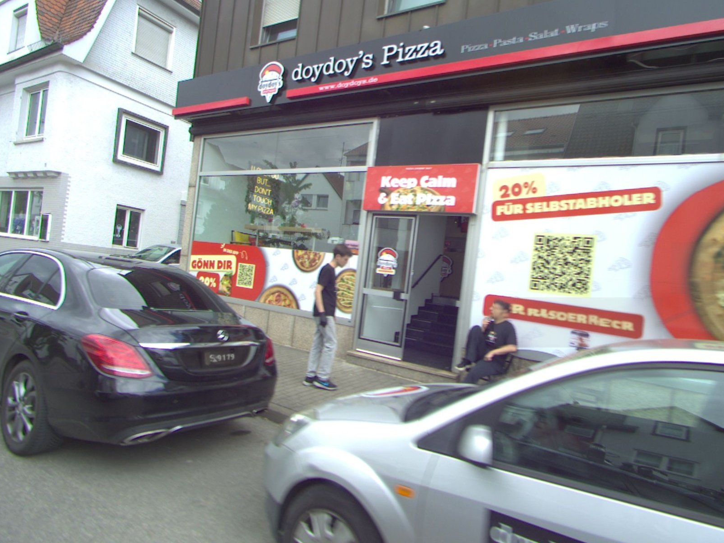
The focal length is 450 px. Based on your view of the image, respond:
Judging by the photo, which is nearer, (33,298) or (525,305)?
(33,298)

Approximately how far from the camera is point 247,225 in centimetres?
1043

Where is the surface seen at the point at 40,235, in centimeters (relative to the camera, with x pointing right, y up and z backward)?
(-925, 99, -1325)

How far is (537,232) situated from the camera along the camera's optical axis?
5669mm

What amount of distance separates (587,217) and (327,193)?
26.1 ft

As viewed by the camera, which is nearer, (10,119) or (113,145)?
(113,145)

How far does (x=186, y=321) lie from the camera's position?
3446 millimetres

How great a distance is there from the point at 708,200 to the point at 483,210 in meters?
2.48

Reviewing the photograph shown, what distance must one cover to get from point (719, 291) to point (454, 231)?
11.9m

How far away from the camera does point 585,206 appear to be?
5343mm

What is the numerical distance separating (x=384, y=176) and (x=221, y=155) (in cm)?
468

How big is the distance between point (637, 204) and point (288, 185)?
317 inches

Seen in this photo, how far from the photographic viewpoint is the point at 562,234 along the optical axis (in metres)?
5.49

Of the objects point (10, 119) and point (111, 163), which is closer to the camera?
point (111, 163)

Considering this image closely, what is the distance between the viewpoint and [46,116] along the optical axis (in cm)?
1309

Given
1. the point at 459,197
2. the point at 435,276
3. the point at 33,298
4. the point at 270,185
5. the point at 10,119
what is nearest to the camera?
the point at 33,298

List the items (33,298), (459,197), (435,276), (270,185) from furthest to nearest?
(270,185) → (435,276) → (459,197) → (33,298)

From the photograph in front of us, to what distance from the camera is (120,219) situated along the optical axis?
17345mm

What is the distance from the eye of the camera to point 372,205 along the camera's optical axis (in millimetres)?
6851

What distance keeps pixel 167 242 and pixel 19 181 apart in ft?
14.4

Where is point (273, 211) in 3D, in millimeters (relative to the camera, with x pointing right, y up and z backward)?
(-2153, 1391, -10998)

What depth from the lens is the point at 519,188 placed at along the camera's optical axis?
581 cm

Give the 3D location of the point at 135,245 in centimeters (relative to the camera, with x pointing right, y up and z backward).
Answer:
(-799, 86, -1607)
